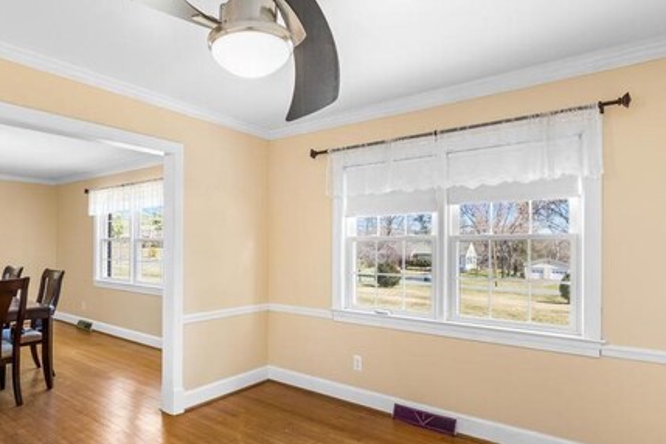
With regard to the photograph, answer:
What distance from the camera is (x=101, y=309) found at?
5.87m

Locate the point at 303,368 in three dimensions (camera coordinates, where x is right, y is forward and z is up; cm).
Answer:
(-30, 393, -141)

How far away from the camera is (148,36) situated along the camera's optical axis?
2.30 meters

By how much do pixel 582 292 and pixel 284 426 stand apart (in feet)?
7.27

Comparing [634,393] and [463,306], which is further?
[463,306]

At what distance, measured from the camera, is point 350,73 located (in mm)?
2975

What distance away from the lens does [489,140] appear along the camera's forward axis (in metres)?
3.19

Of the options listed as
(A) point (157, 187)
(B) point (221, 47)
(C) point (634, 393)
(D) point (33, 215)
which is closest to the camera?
(B) point (221, 47)

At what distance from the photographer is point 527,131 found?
10.1 feet

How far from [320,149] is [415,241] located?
1.21 metres

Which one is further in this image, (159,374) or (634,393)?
(159,374)

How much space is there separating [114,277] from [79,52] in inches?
173

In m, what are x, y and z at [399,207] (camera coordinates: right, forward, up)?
(0.51, 3.54, 0.11)

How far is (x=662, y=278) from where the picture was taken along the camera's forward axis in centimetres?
270

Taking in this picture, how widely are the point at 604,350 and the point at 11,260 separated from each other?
784cm

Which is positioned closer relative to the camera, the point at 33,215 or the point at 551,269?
the point at 551,269

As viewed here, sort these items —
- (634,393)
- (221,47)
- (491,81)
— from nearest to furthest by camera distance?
(221,47) < (634,393) < (491,81)

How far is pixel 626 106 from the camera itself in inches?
112

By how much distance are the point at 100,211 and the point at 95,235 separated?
1.53 ft

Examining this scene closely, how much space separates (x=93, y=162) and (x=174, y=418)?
3.98m

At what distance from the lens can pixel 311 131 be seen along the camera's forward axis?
4029 mm

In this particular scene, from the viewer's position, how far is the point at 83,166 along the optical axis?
5793 mm

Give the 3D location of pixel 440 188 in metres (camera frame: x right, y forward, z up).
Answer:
(0.77, 3.35, 0.24)
